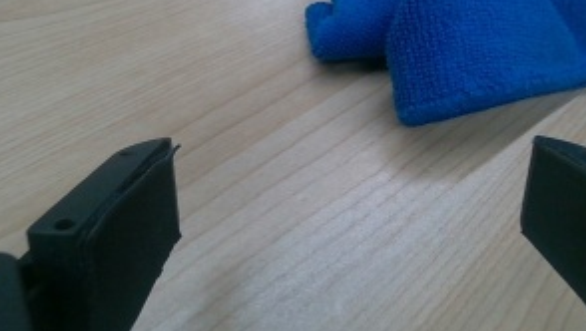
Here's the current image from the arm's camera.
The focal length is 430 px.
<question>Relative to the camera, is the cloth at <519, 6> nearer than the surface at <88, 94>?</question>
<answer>Yes</answer>
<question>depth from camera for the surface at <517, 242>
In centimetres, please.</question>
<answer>Roughly 13.4 centimetres</answer>
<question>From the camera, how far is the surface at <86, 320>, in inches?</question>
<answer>Roughly 2.6 inches</answer>
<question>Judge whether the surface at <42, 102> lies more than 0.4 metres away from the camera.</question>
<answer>No</answer>
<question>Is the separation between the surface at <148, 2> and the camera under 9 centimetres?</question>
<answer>No</answer>
